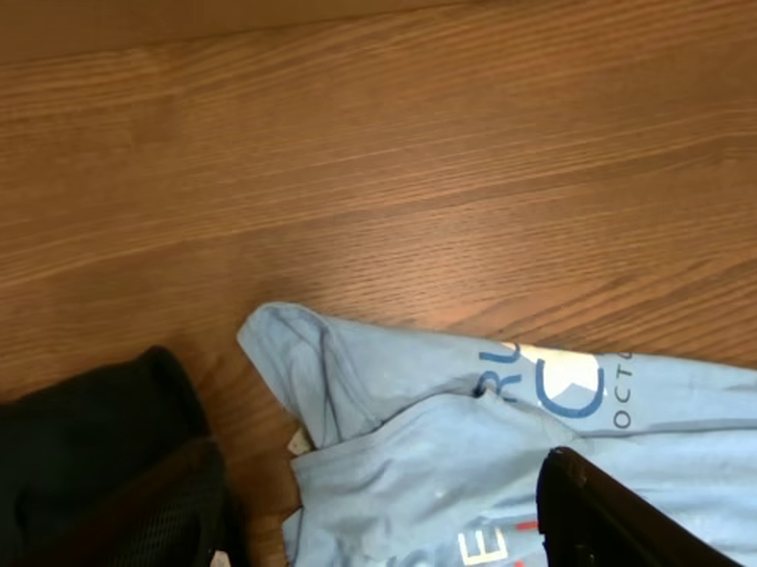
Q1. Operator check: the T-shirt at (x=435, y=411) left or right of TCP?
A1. right

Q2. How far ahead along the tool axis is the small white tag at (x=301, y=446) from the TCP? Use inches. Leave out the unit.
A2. 8.8

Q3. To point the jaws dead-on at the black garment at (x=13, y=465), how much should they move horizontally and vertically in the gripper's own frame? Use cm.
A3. left: 19.2, then down: 12.8

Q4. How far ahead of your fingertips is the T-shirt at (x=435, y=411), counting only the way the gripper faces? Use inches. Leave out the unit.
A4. 9.1

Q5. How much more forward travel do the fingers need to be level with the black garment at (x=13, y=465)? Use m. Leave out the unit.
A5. 0.123

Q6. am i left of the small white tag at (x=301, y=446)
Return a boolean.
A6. false

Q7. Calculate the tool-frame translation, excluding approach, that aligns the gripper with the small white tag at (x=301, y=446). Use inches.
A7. left: 2.5, then down: 8.2

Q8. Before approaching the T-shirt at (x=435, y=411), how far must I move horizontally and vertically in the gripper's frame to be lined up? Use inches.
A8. right: 1.5, then down: 7.1

